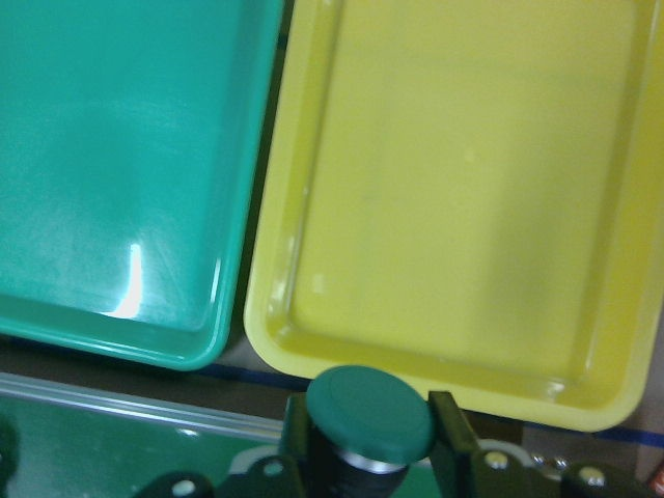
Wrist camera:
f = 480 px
Estimate the camera's range to the green-capped button at 371,414. Measure in cm. 13.8 centimetres.
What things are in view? Two trays, a round-capped object and gripper jaws
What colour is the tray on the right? Yellow
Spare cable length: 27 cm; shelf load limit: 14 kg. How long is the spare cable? The spare cable is 27 cm long.
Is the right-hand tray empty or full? The right-hand tray is empty.
Please determine whether the point at 107,457 is closer to the camera than the point at 154,22. Answer yes or no. Yes.
What's the distance from my viewpoint to the point at 145,232 in cm? 34.4 centimetres.
